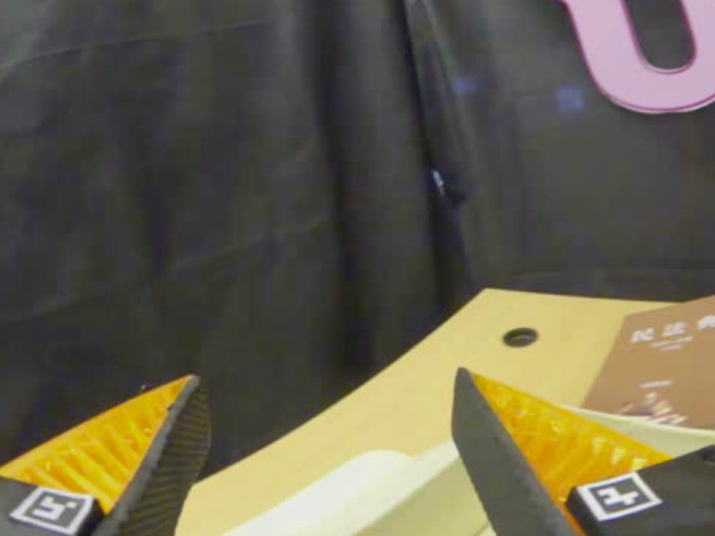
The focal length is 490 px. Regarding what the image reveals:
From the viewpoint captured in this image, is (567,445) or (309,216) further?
(309,216)

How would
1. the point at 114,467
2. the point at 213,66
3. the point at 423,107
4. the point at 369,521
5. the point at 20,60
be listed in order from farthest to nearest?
the point at 423,107, the point at 213,66, the point at 20,60, the point at 369,521, the point at 114,467

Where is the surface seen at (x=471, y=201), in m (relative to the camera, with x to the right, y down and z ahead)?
(0.256, -0.166, 1.073)

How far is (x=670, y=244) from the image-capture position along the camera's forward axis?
31.85 inches

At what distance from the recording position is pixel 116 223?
2.271ft

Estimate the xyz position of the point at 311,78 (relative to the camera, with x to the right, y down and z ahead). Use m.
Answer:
(-0.086, -0.406, 0.857)

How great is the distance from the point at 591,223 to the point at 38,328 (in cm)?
102.3

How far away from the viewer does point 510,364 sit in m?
0.676

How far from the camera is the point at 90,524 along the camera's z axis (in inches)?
2.58

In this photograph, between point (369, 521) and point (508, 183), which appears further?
point (508, 183)

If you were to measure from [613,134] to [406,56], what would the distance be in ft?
1.562

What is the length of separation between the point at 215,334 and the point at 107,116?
1.469 ft

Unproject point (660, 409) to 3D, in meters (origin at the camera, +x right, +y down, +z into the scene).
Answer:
(0.303, 0.178, 0.413)

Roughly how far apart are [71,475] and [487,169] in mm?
1069

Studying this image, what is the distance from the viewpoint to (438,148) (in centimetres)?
107.3

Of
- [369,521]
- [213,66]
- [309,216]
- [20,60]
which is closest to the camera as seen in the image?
[369,521]

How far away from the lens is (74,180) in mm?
647

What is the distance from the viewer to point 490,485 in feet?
0.357

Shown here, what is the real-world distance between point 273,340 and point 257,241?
0.677ft

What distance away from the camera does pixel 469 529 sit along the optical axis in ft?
1.097

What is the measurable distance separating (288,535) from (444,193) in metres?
0.870

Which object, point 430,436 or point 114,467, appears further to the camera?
point 430,436

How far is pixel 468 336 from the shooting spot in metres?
0.788
